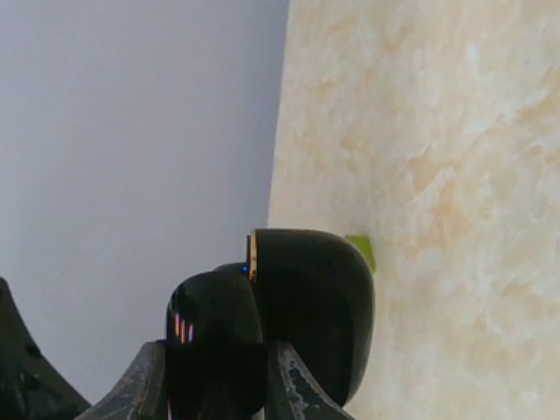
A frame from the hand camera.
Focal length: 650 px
The distance from the camera to the spot at pixel column 328, row 194 comes out to 59.4 cm.
From the camera's viewpoint, the farther of the spot at pixel column 188, row 9 and the spot at pixel column 451, row 261 is the spot at pixel column 188, row 9.
The spot at pixel column 542, row 317 has a depth from the camera of 32.2 cm.
Looking through the camera, the spot at pixel column 484, row 341 is about 36.0 cm away.
Going straight from the spot at pixel column 484, row 341 to the spot at pixel column 328, row 194 covers 25.9 cm.
The distance from the camera to the spot at pixel column 458, row 41 is 41.9 cm.
Measured point to point, the spot at pixel column 458, row 41 and the spot at pixel column 451, row 261 are 13.7 cm apart.
The estimated depth of the spot at pixel column 26, row 275 from the camera is 72.6 cm.
